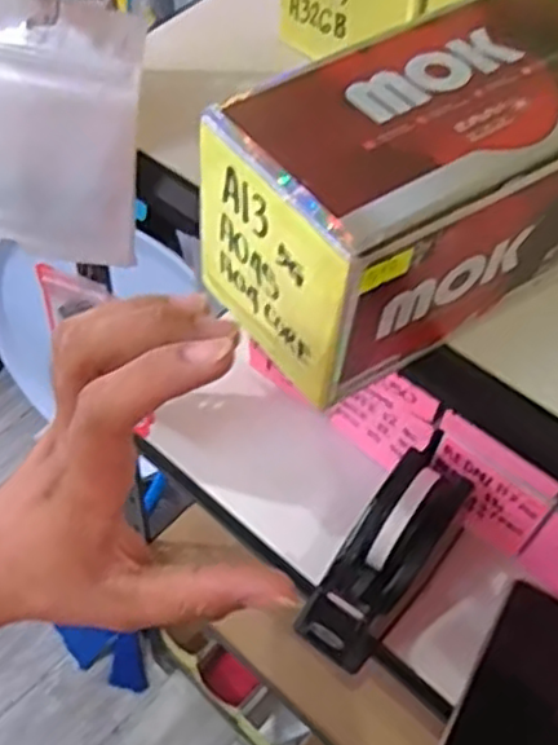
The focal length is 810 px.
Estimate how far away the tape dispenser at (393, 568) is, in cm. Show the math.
Endpoints: (438, 435), (303, 638)
Real span ≈ 18.6 cm
Apparent span = √((438 - 303)² + (638 - 435)²) = 244 px
Distance from the camera = focal length × real span / apparent span = 810 × 18.6 / 244 = 61.7 cm
